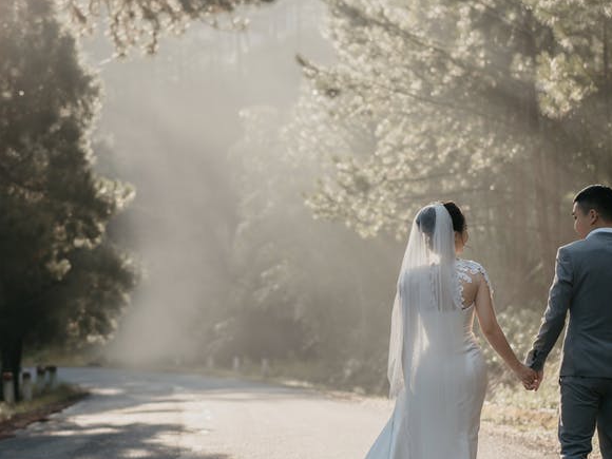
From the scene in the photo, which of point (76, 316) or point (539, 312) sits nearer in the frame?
point (539, 312)

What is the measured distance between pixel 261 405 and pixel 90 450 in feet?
29.1

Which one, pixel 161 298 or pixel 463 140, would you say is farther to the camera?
pixel 161 298

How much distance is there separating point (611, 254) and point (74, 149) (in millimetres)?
20709

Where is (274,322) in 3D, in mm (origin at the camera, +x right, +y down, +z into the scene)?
(-1701, 5042, 56247)

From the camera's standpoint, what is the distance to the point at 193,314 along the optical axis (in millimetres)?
71436

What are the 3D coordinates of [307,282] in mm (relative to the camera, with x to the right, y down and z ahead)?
(46, 2159, 42526)

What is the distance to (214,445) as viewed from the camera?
42.5ft

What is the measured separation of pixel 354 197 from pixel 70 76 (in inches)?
314

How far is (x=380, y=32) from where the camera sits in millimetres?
23625

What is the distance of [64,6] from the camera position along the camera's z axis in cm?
1913

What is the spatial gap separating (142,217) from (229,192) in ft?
27.2

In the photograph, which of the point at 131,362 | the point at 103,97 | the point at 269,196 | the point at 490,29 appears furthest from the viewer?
the point at 131,362

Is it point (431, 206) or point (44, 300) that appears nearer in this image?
point (431, 206)

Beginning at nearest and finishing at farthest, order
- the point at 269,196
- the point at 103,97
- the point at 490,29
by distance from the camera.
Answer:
1. the point at 490,29
2. the point at 103,97
3. the point at 269,196

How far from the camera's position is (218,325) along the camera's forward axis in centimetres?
5911

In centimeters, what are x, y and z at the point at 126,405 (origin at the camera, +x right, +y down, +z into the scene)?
(-419, 412, 2383)

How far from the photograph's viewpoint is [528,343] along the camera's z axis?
22071 millimetres

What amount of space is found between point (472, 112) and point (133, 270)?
18338 millimetres

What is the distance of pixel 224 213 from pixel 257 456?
67.2 metres

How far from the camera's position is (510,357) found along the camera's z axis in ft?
19.9

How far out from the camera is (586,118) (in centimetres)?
1958

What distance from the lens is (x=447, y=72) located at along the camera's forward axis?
22.2 meters
